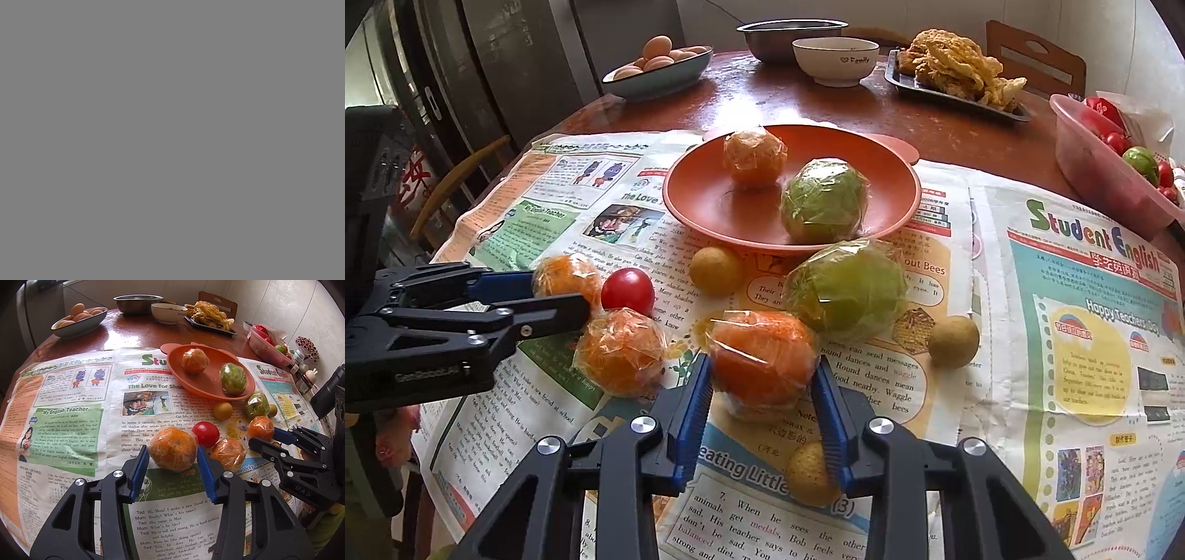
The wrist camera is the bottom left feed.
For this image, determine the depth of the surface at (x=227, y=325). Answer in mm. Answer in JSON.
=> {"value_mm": 373}
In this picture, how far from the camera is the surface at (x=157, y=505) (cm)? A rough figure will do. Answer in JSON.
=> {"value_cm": 11}
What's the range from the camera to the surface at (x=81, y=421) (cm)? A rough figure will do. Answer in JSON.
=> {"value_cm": 13}
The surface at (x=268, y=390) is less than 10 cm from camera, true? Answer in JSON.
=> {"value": false}
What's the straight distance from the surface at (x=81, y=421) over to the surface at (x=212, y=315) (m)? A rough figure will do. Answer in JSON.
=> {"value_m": 0.50}
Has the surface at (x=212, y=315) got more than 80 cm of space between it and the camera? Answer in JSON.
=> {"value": false}
